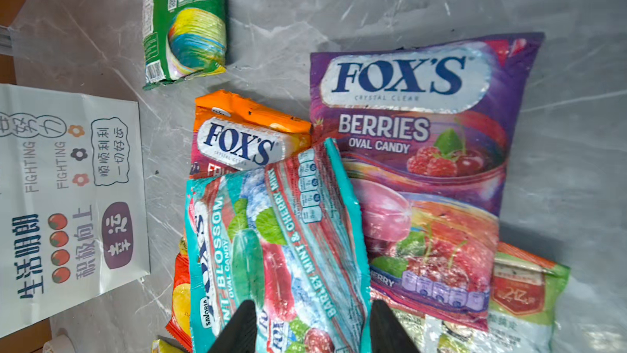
- Quick check: is the bag at pixel x=418, y=112 within 7 cm of the fingertips on the gripper, as the crow flies?
(a) No (b) Yes
- a
- Left or right: which way does the bag at pixel x=418, y=112 travel to reach the teal packet at pixel x=275, y=241 in this shot?
(a) right (b) left
- b
- Need to move the gripper away from the orange packet at pixel x=247, y=134 — which way sideways should it go?
(a) right (b) left
- a
- I need the green packet at pixel x=185, y=42 at the bag at pixel x=418, y=112. Do I move it left or right in the picture?
(a) right (b) left
- a
- The green packet at pixel x=185, y=42 stays put; to reach it, must the bag at pixel x=418, y=112 move farther from the camera or closer to it?
(a) closer (b) farther
- b
